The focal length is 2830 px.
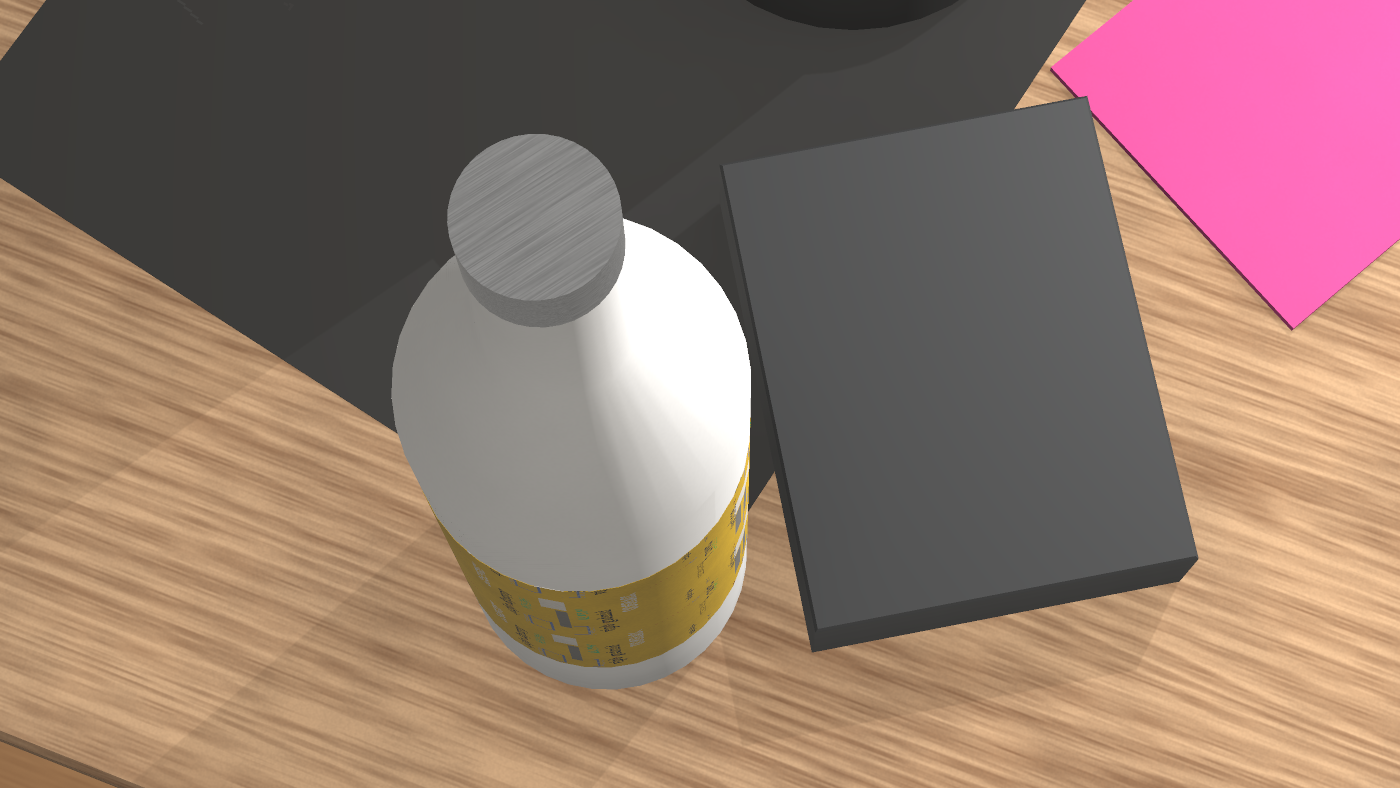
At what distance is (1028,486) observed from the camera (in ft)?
2.441

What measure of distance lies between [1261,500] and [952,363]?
98 mm

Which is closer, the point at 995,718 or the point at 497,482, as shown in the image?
the point at 497,482

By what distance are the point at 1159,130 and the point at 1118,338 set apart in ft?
0.260

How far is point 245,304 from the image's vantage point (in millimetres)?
794

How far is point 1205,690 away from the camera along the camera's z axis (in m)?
0.765

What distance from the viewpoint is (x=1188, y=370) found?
31.00 inches

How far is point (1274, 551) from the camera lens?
775 millimetres

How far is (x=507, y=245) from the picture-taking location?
1.584 ft

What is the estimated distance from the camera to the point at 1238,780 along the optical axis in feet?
2.491

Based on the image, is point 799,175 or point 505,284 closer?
point 505,284

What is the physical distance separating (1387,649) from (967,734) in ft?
0.383

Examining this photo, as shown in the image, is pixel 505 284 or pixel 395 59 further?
pixel 395 59

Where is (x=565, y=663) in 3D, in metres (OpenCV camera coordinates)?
(-0.035, 0.070, 0.729)

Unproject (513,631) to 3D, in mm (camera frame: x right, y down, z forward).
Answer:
(-47, 60, 713)

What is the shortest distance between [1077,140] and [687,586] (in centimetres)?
18.9

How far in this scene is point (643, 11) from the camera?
815 mm
